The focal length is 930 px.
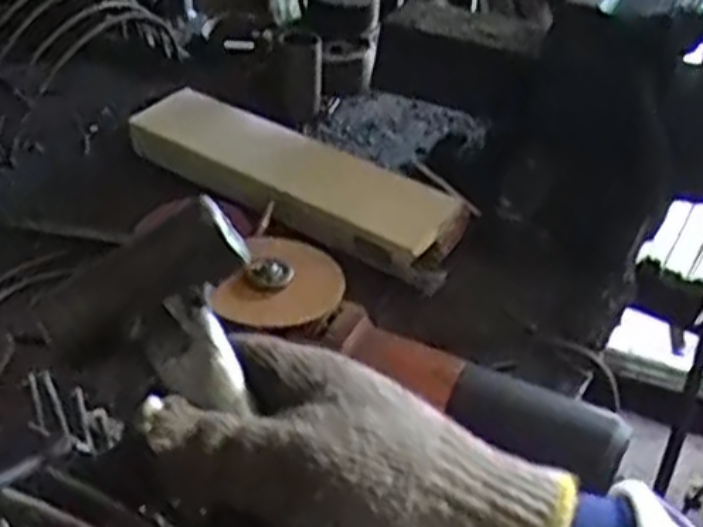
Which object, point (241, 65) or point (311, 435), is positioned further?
point (241, 65)

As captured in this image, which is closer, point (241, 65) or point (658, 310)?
point (241, 65)

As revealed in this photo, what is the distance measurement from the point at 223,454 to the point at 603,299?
1.535 ft

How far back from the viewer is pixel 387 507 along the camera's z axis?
0.272 meters

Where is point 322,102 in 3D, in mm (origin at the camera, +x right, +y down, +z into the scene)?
(-29, -159, 923)

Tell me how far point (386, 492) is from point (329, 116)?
2.240ft

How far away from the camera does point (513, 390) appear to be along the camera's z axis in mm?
558

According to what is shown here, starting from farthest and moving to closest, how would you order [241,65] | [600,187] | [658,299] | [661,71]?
[658,299], [241,65], [600,187], [661,71]

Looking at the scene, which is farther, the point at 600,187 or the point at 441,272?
the point at 600,187

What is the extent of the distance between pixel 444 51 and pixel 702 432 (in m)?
1.307

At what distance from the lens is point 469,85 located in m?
0.808

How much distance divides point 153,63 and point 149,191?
0.245m

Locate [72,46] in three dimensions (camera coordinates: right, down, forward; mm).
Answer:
(-248, -194, 838)

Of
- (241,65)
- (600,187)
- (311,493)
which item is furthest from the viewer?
(241,65)

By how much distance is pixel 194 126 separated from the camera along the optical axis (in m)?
0.794

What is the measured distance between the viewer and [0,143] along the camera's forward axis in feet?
2.680

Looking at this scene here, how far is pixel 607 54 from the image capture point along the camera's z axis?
28.25 inches

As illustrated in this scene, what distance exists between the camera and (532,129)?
0.786 m

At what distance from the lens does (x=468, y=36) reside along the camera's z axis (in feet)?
2.557

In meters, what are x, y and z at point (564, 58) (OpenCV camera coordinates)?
(0.169, -0.162, 0.738)

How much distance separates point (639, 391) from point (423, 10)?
4.006ft

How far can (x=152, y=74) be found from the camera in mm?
1026

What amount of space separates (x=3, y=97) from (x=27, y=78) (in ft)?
0.087
